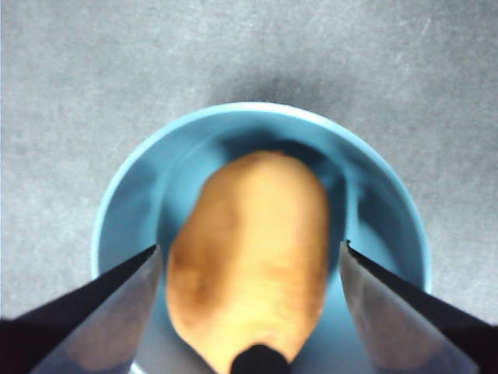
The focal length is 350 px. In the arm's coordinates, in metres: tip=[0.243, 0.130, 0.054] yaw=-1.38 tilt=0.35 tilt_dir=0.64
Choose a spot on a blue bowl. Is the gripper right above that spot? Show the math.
Blue bowl: at (132, 187)
Spot straight below the gripper: (255, 253)
Error right in the image: about -0.048 m
Error up in the image: about 0.025 m
Image right, in the arm's axes = (cos(yaw), sin(yaw)) = (cos(-1.38), sin(-1.38)) = (0.190, -0.982)
Image up, in the arm's axes = (-sin(yaw), cos(yaw)) = (0.982, 0.190)
Move = error right * image right + error up * image up = -0.048 * (0.190, -0.982) + 0.025 * (0.982, 0.190) = (0.015, 0.052) m
Goal = tip + move = (0.243, 0.130) + (0.015, 0.052) = (0.258, 0.182) m
Distance to move = sqrt(0.015^2 + 0.052^2) = 0.054 m
Lined up (within 0.02 m)? 0.054 >= 0.02, so no
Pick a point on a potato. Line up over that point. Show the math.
Potato: at (254, 258)
Spot straight below the gripper: (255, 253)
Error right in the image: about 0.003 m
Error up in the image: about 0.003 m
Image right, in the arm's axes = (cos(yaw), sin(yaw)) = (cos(-1.38), sin(-1.38)) = (0.190, -0.982)
Image up, in the arm's axes = (-sin(yaw), cos(yaw)) = (0.982, 0.190)
Move = error right * image right + error up * image up = 0.003 * (0.190, -0.982) + 0.003 * (0.982, 0.190) = (0.004, -0.002) m
Goal = tip + move = (0.243, 0.130) + (0.004, -0.002) = (0.247, 0.128) m
Distance to move = sqrt(0.004^2 + (-0.002)^2) = 0.004 m
Lined up to begin with (within 0.02 m)? 0.004 < 0.02, so yes
